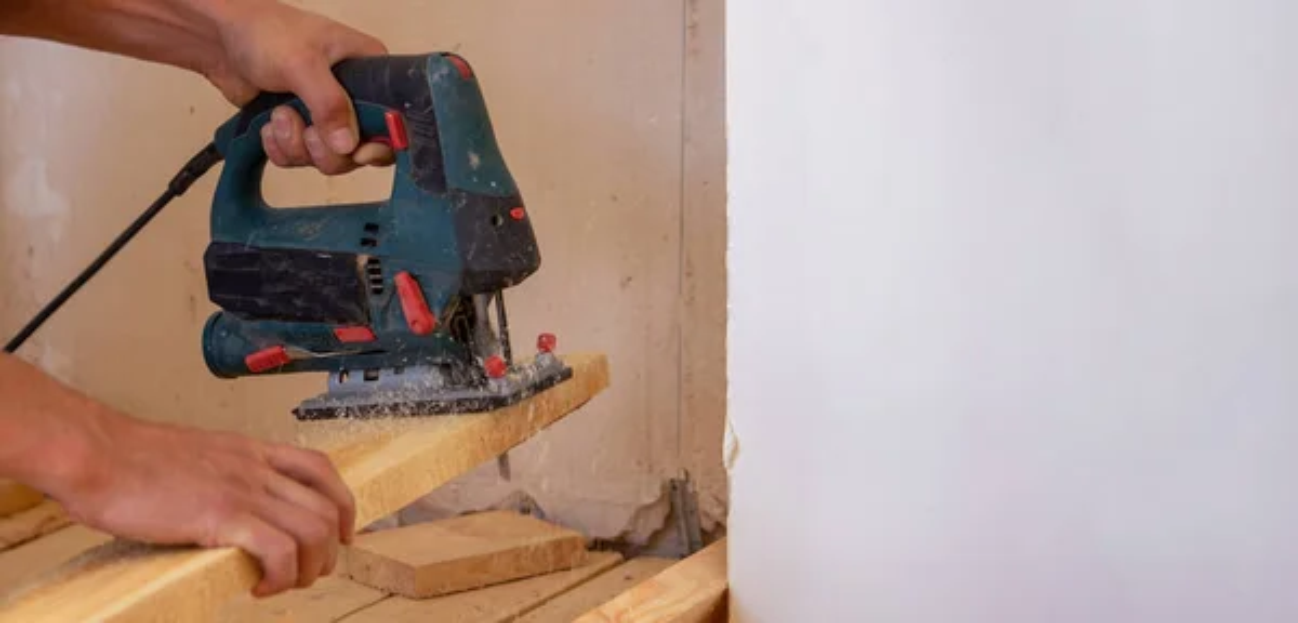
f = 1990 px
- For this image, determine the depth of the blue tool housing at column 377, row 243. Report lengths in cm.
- Around 127.6 cm.
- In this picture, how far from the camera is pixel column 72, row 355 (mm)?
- Around 1908 mm.
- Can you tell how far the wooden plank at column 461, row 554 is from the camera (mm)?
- Around 1509 mm.
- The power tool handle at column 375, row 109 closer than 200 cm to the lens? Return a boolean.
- True
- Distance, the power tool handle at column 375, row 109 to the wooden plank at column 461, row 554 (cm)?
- Around 41.0 cm.
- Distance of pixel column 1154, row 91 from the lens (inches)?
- Around 39.6 in.
